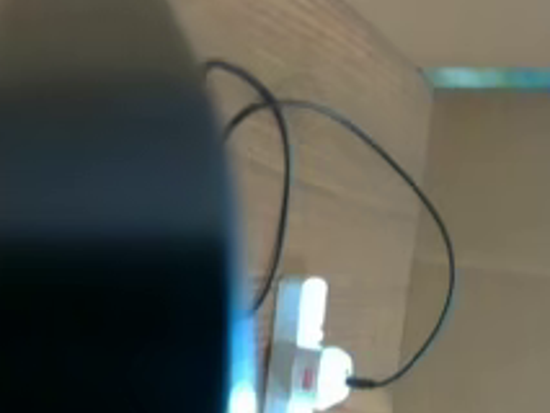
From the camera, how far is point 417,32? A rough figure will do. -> Approx. 91 cm
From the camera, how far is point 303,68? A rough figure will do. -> Approx. 75 cm
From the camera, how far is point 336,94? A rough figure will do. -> Approx. 83 cm
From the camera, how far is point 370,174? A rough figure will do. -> Approx. 93 cm
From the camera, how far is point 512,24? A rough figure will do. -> Approx. 87 cm
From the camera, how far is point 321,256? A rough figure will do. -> Approx. 82 cm
